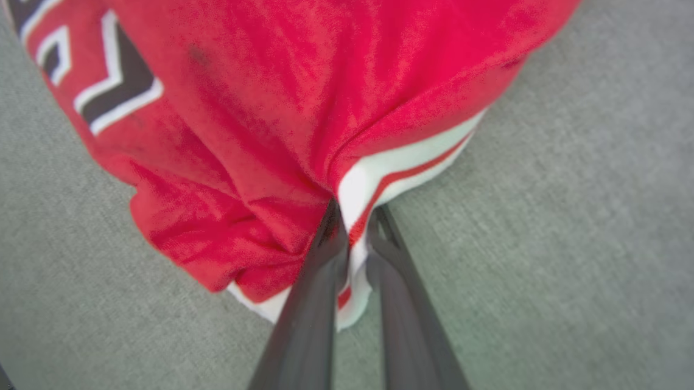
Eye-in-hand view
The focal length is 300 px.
Pixel 112,195 nearer to the lens than pixel 260,146? Return a boolean.
=> False
Quick one: depth of pixel 231,262 in inches? Use a full sentence.
=> The z-distance from the camera to pixel 231,262 is 3.5 in.
What distance is pixel 630,132 from the camera at in inches? Use a full sentence.
=> The z-distance from the camera to pixel 630,132 is 3.7 in.
Along the viewing direction, how far away is pixel 481,352 in inches? Use a full sentence.
=> Pixel 481,352 has a depth from the camera of 3.9 in.
If I'm looking through this camera, how far away is pixel 140,193 in inches? Use a full sentence.
=> In camera coordinates, pixel 140,193 has a depth of 3.6 in.
Depth to pixel 557,205, please. I need it in inches. Use a full sentence.
=> Pixel 557,205 appears at a camera distance of 3.7 in.
